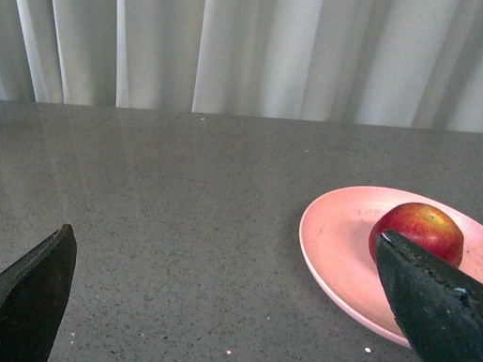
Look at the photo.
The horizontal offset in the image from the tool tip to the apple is twenty-two centimetres to the right.
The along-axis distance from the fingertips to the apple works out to twenty centimetres.
